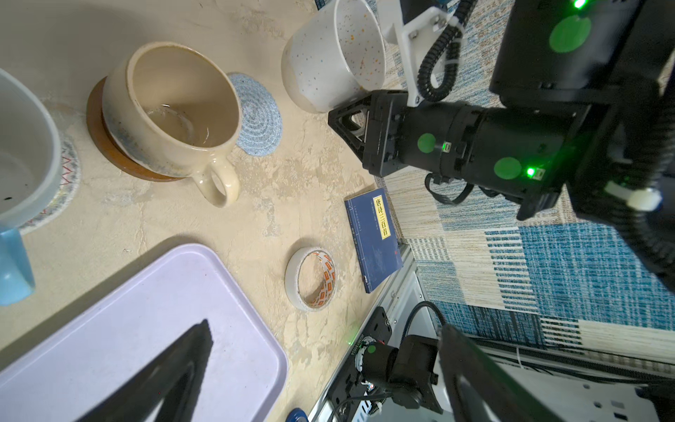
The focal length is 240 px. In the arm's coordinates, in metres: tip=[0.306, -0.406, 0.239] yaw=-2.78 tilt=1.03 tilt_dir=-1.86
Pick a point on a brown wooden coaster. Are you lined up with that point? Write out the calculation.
Brown wooden coaster: at (97, 142)
Going straight down, the gripper lands at: (170, 302)
Error right in the image: about -0.081 m
Error up in the image: about 0.134 m
Image right, in the arm's axes = (cos(yaw), sin(yaw)) = (cos(-2.78), sin(-2.78)) = (-0.935, -0.354)
Image up, in the arm's axes = (-sin(yaw), cos(yaw)) = (0.354, -0.935)
Move = error right * image right + error up * image up = -0.081 * (-0.935, -0.354) + 0.134 * (0.354, -0.935) = (0.123, -0.097) m
Target = tip + move = (0.306, -0.406) + (0.123, -0.097) = (0.429, -0.503) m
Length of the move = sqrt(0.123^2 + (-0.097)^2) = 0.157 m
Lined up (within 0.02 m)? 0.157 >= 0.02, so no
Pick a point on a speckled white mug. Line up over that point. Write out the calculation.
Speckled white mug: at (328, 62)
Going straight down, the gripper lands at: (170, 302)
Error right in the image: about 0.057 m
Error up in the image: about 0.204 m
Image right, in the arm's axes = (cos(yaw), sin(yaw)) = (cos(-2.78), sin(-2.78)) = (-0.935, -0.354)
Image up, in the arm's axes = (-sin(yaw), cos(yaw)) = (0.354, -0.935)
Move = error right * image right + error up * image up = 0.057 * (-0.935, -0.354) + 0.204 * (0.354, -0.935) = (0.019, -0.211) m
Target = tip + move = (0.306, -0.406) + (0.019, -0.211) = (0.325, -0.617) m
Length of the move = sqrt(0.019^2 + (-0.211)^2) = 0.212 m
Already lined up (within 0.02 m)? 0.212 >= 0.02, so no
